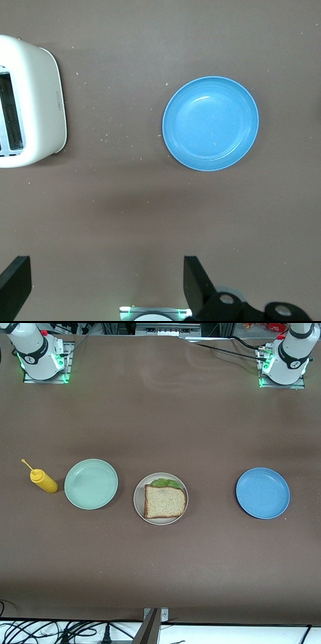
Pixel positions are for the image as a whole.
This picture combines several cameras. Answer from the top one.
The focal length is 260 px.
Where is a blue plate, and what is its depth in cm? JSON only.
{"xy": [211, 123], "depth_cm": 55.9}
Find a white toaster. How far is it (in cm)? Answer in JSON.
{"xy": [8, 100], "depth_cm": 44.7}
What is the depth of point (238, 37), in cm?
51.8
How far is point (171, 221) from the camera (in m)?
0.629
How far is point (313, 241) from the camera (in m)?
0.606
